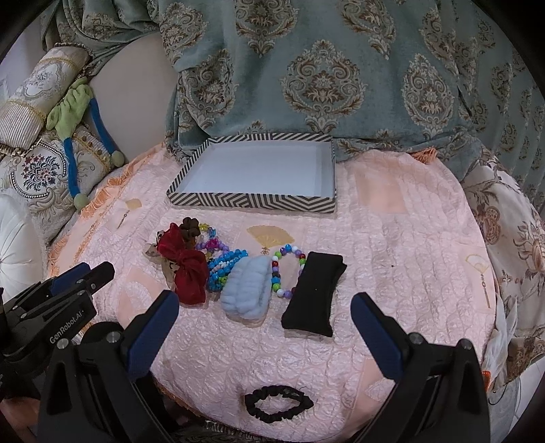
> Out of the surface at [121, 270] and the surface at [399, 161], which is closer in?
The surface at [121, 270], I think.
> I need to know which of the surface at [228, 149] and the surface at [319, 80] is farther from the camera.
Farther: the surface at [228, 149]
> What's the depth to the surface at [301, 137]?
Close to 46 cm.
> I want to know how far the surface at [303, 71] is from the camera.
About 40 cm.
